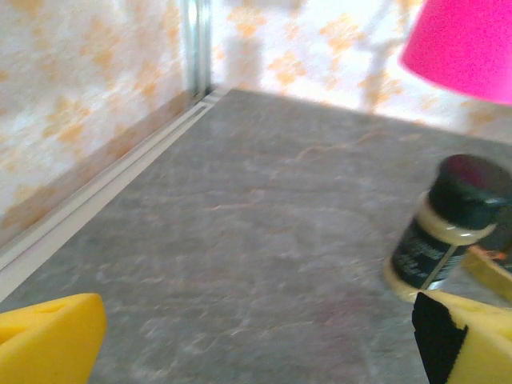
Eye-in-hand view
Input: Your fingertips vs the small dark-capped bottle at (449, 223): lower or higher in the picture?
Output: lower
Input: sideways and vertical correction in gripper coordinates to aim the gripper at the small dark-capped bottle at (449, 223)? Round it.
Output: right by 11 centimetres and down by 2 centimetres
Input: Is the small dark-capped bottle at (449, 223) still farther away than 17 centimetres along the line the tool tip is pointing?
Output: no
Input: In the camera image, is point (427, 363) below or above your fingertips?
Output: below
